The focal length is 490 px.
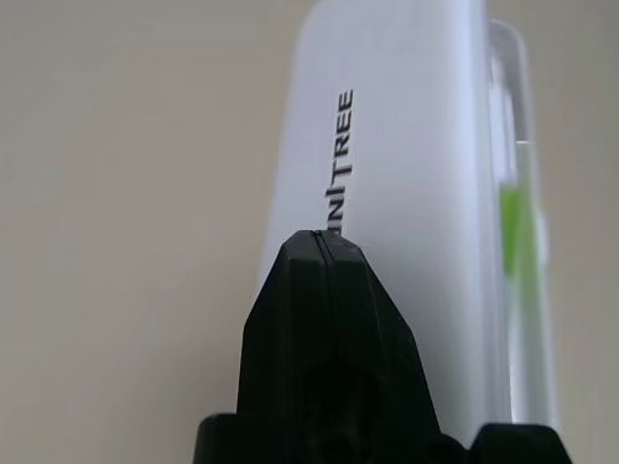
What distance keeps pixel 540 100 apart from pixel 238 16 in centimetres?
15.3

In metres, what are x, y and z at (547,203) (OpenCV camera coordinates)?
(0.085, -0.010, 0.179)

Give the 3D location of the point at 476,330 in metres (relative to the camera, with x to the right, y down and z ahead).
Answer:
(0.036, 0.021, 0.108)

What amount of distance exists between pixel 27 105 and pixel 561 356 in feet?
0.90

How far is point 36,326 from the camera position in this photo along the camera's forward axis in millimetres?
197

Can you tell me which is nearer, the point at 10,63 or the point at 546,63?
the point at 546,63

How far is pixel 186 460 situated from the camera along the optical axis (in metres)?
0.16

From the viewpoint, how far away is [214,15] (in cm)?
25.7

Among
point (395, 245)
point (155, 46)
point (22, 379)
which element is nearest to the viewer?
point (395, 245)

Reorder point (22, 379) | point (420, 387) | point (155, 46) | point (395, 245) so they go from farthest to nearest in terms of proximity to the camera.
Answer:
point (155, 46), point (22, 379), point (395, 245), point (420, 387)

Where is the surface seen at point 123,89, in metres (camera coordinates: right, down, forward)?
(-0.098, -0.075, 0.249)

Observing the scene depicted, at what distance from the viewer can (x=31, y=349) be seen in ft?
0.63

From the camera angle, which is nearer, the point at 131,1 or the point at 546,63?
the point at 546,63

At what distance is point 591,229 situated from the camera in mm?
172

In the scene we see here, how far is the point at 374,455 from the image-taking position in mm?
59

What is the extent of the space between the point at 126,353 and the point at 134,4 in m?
0.20

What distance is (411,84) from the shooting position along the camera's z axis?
0.14m

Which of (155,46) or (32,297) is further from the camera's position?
(155,46)

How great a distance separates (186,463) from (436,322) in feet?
0.34

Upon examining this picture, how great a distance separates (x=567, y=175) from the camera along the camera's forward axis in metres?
0.18

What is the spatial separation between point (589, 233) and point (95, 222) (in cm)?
19.7

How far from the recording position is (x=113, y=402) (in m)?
0.18

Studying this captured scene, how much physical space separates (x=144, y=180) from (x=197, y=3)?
11.2 cm
